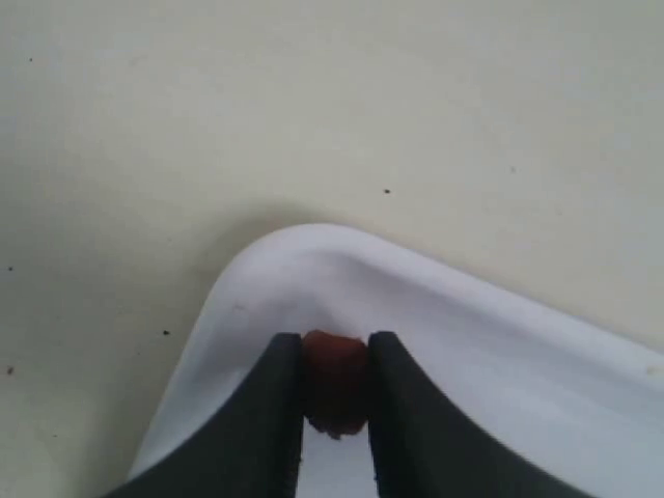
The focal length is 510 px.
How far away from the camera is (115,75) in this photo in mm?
161

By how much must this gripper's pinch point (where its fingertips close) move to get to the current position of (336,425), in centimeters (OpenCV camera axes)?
(0.0, 0.8, -1.2)

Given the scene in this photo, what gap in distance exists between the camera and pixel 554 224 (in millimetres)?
128

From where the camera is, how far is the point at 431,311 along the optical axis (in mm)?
129

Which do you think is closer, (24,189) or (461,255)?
(461,255)

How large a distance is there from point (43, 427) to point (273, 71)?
0.406 feet

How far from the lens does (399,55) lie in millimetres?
143

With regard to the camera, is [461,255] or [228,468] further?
[461,255]

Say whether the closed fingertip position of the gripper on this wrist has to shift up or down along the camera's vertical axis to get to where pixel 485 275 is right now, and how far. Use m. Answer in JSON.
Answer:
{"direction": "up", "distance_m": 0.022}

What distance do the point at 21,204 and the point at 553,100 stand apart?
15.9cm

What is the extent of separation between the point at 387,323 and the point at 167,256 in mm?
66

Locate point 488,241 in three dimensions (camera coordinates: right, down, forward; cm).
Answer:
(4.0, 0.3, 13.1)

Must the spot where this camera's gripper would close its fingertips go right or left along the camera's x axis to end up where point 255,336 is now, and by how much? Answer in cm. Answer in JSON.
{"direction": "left", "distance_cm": 2.2}

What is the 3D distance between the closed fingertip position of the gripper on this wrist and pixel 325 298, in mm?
21

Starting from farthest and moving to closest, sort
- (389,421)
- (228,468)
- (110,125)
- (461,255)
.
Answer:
(110,125) > (461,255) > (389,421) > (228,468)

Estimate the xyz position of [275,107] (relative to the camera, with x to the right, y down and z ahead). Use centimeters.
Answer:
(-1.6, -3.5, 14.8)

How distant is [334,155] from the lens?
0.468 feet

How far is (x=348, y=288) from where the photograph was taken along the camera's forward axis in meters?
0.13

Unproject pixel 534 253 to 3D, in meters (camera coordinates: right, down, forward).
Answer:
(0.051, 0.006, 0.128)

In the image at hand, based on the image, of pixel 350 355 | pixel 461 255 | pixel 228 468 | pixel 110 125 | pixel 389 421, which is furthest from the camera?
pixel 110 125

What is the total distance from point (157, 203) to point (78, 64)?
5.5cm

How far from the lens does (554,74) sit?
133 mm

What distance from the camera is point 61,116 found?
0.534 feet

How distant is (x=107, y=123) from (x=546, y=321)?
13.7 cm

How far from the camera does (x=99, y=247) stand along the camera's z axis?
154 mm

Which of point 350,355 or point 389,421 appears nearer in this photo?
point 389,421

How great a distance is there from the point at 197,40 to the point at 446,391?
123mm
